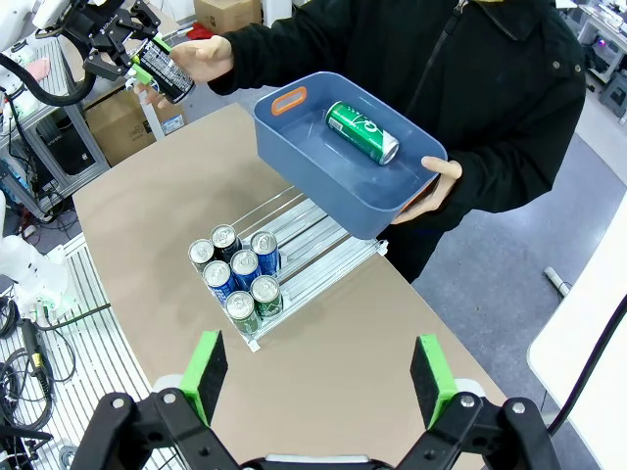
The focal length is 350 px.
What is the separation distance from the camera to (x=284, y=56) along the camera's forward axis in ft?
2.008

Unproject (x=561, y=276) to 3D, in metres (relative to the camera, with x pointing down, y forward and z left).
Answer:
(0.194, 1.783, -1.539)

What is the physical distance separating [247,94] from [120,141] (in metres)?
0.942

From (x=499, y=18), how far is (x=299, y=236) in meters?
0.628

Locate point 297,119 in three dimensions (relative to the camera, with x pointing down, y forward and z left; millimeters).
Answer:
(-233, 629, 27)

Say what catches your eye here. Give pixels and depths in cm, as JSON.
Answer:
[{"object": "dispenser", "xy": [323, 257], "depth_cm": 80.2}]

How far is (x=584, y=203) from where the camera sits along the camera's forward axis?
204.8 cm

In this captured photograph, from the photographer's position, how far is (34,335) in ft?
2.532

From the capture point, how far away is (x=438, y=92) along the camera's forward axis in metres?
0.589

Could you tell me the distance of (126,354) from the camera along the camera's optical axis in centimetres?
80.7

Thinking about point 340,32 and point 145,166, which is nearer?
point 340,32

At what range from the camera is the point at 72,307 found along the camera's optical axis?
2.818 feet

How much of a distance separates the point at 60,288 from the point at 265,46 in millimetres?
853

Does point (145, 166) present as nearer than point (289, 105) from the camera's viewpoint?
No

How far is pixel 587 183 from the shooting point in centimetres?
214.2

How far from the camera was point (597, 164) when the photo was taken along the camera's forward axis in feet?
7.396

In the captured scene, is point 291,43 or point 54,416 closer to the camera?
point 291,43

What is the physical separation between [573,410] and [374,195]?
2.410 feet
